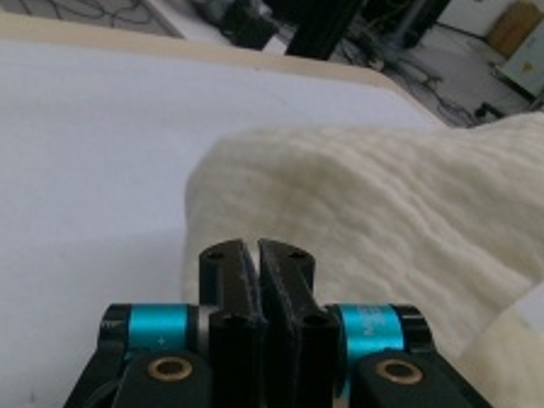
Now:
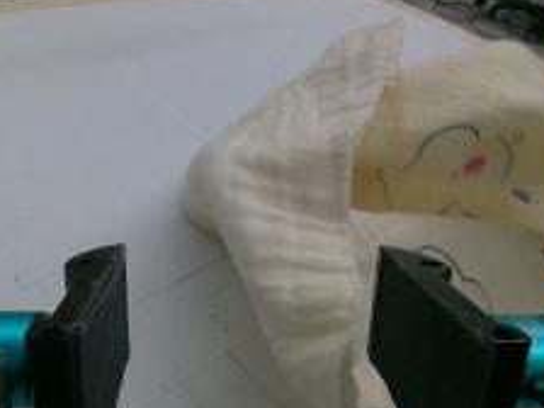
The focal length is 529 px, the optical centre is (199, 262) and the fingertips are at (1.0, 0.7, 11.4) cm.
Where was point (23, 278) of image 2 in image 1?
[39, 397]
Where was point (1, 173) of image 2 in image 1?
[32, 246]
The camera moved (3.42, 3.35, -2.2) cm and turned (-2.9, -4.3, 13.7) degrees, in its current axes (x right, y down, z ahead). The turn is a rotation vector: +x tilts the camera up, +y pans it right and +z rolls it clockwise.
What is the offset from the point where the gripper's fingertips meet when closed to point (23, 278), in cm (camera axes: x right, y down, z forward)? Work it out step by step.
Match in image 1: (39, 397)
Lens distortion: small
With the camera's turn undone = (39, 397) rotated by (2.9, 4.3, -13.7) degrees = (115, 395)
Parallax in y = 395 - 278 = 117 px
Pixels from centre = 395 - 262 = 133 px
Depth = (focal length * move down - pixels from centre * move ahead) / parallax = (529 * 3.35 - 133 * (-2.2)) / 117 = (1772.15 - (-292.6)) / 117 = 2064.75 / 117 = 17.6 cm
Right of the camera = (x - centre x) * depth / focal length = (23 - 199) * 17.6 / 529 = -5.9 cm
Down from the camera = (y - centre y) * depth / focal length = (278 - 262) * 17.6 / 529 = 0.5 cm
From the fingertips = (right, down, depth) - fingertips = (-5.9, 0.5, 17.6) - (1.0, 0.7, 11.4) = (-6.9, -0.2, 6.2) cm
Would closing now pinch that exact spot? no
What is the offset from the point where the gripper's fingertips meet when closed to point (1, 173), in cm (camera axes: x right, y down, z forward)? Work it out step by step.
Match in image 1: (32, 246)
Lens distortion: small
With the camera's turn undone = (32, 246) rotated by (2.9, 4.3, -13.7) degrees = (72, 255)
Parallax in y = 255 - 173 = 82 px
Pixels from centre = 255 - 262 = -7 px
Depth = (focal length * move down - pixels from centre * move ahead) / parallax = (529 * 3.35 - (-7) * (-2.2)) / 82 = (1772.15 - 15.4) / 82 = 1756.75 / 82 = 21.4 cm
Right of the camera = (x - centre x) * depth / focal length = (1 - 199) * 21.4 / 529 = -8.0 cm
Down from the camera = (y - centre y) * depth / focal length = (173 - 262) * 21.4 / 529 = -3.6 cm
From the fingertips = (right, down, depth) - fingertips = (-8.0, -3.6, 21.4) - (1.0, 0.7, 11.4) = (-9.0, -4.3, 10.0) cm
Would closing now pinch that exact spot? no
